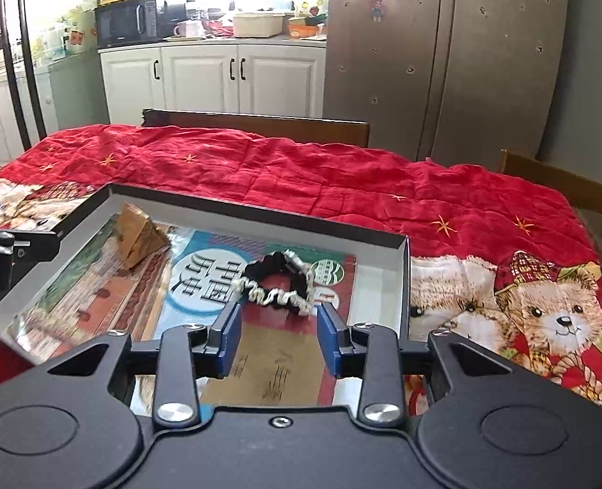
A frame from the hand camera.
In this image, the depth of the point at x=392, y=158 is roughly 0.485 m.
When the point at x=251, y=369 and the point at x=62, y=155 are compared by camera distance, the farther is the point at x=62, y=155.
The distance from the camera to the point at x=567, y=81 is 0.975 m.
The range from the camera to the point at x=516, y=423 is 0.049 m.
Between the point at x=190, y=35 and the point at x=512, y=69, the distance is 1.573 m.
